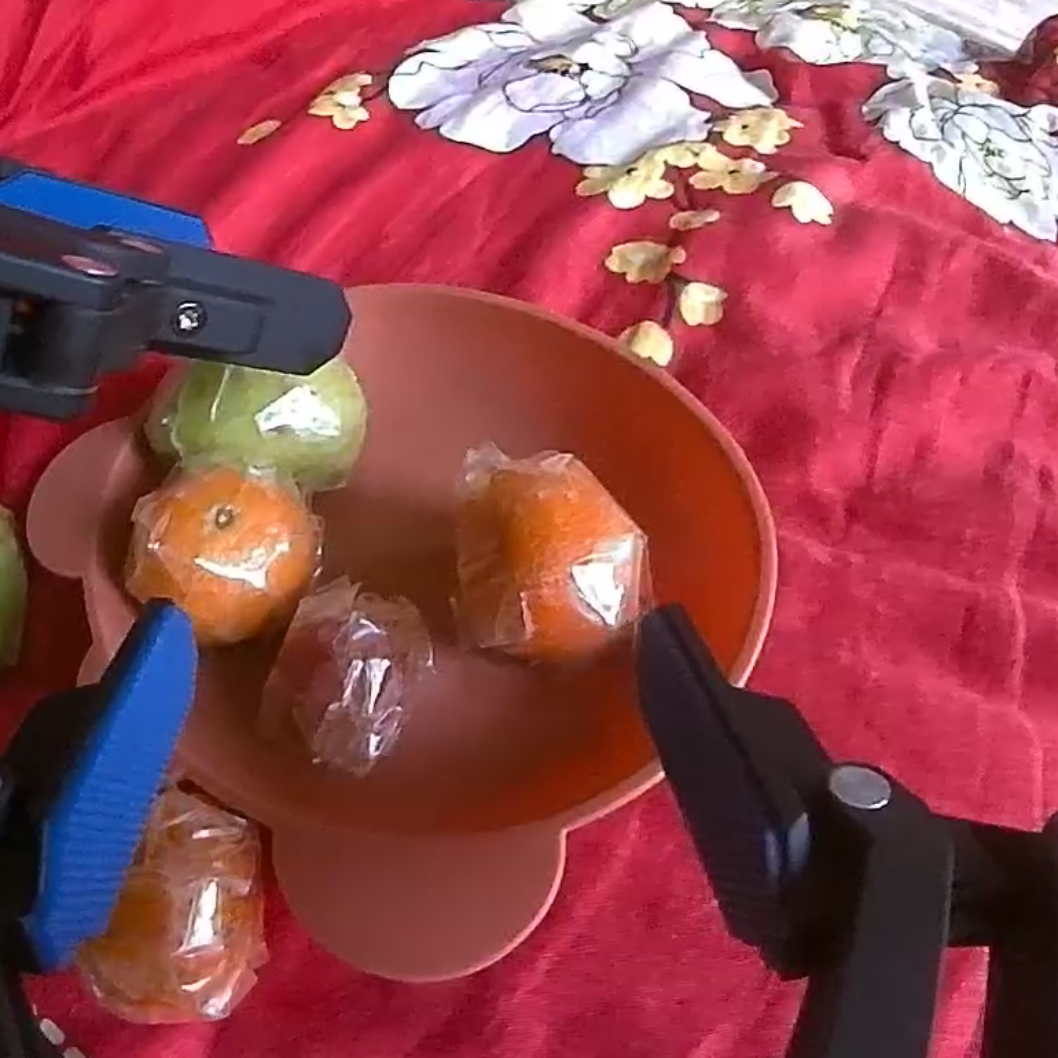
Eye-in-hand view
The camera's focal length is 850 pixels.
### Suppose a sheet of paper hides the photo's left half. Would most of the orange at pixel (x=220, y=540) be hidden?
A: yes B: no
A: yes

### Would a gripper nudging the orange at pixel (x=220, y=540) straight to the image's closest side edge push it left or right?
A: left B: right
A: left

